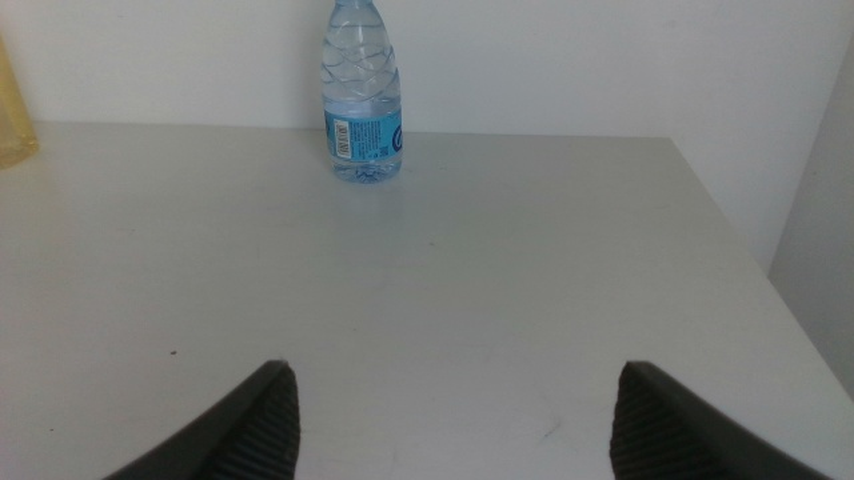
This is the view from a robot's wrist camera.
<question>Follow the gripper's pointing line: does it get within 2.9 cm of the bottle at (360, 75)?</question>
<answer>no</answer>
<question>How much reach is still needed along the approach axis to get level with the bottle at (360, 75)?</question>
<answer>roughly 15.8 in</answer>
